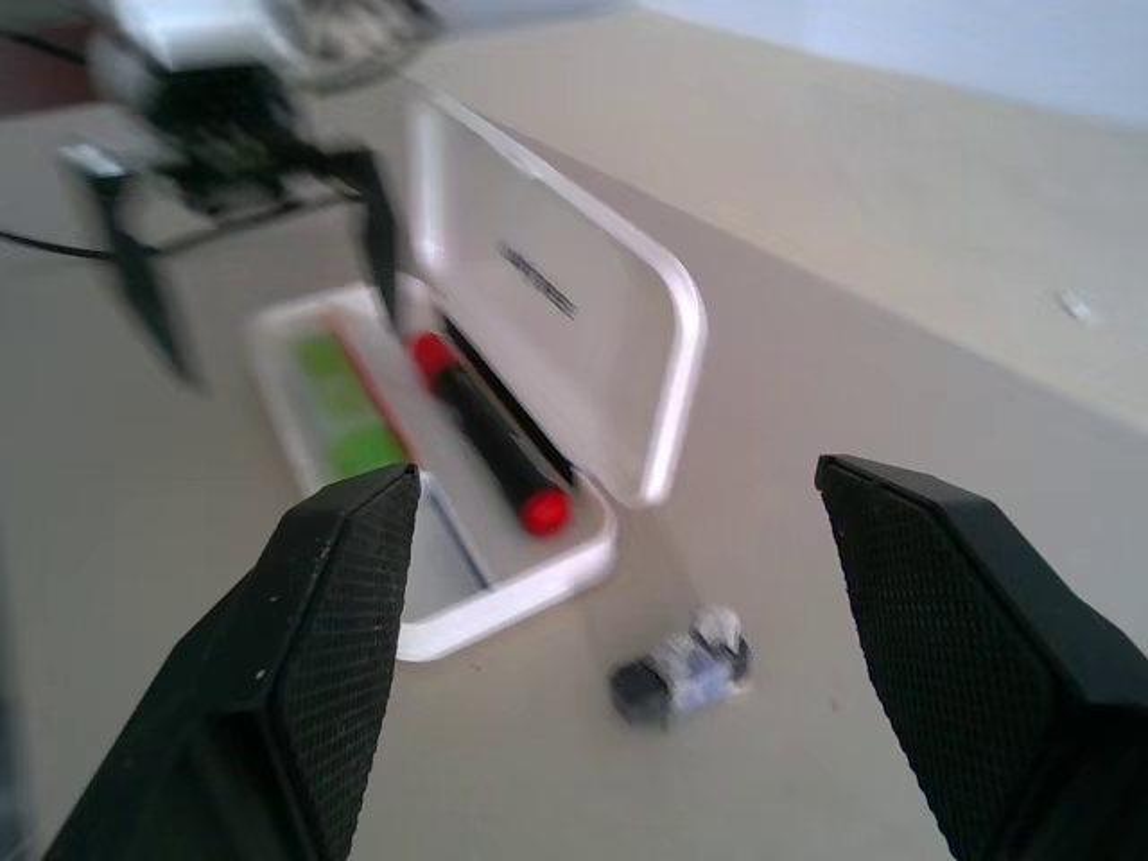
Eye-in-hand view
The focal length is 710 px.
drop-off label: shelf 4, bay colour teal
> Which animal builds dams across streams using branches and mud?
The beaver
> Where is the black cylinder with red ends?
In the open white case
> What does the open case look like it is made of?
It looks like it is made of white plastic.
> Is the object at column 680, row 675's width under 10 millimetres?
No.
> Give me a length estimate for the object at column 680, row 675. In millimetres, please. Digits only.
40
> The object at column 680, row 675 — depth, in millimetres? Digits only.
190
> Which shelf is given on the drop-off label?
Shelf 4
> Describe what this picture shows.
Two robot grippers are over a pale surface with an open white case holding a few items and a small dark and whitish object lying nearby.
